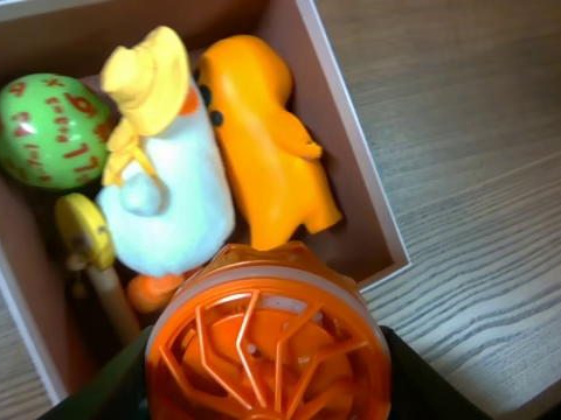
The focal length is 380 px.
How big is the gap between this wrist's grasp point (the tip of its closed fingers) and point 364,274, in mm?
159

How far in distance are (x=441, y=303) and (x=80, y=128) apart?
0.309m

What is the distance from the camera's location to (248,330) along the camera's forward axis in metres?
0.075

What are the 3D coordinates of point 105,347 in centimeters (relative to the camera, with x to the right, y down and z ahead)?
(-11.5, 9.1, 24.6)

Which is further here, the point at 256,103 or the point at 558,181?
the point at 558,181

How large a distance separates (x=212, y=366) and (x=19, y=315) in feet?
0.427

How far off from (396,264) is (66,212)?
0.195 metres

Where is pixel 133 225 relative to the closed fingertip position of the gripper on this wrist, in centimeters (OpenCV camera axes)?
(-7.5, -2.5, 10.5)

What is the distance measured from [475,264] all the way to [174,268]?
0.276 m

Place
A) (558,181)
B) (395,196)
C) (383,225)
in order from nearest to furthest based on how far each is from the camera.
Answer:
(383,225) → (395,196) → (558,181)

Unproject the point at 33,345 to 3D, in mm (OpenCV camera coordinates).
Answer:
(-106, 59, 159)

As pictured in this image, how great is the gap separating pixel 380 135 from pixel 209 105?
0.161m

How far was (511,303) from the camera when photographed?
14.14 inches

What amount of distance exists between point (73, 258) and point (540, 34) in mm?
480

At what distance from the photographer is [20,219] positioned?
205 mm

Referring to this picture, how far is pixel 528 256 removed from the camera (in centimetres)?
37.0

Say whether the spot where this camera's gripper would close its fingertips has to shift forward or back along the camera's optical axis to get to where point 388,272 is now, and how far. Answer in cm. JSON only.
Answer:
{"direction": "forward", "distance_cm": 11.9}

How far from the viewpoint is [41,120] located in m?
0.189

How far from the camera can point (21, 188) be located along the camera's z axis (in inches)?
9.00

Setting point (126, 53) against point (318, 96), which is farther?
point (318, 96)

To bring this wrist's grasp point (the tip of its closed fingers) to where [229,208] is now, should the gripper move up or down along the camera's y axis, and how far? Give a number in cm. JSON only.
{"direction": "up", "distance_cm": 3.5}

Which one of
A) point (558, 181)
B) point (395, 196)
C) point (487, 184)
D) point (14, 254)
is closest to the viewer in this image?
point (14, 254)

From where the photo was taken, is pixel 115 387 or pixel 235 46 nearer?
pixel 115 387

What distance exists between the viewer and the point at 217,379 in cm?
7.2

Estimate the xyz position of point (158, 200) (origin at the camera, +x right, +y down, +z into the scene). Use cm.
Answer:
(-6.2, -0.5, 19.0)

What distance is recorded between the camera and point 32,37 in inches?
7.50

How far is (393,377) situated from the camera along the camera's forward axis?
7.1 cm
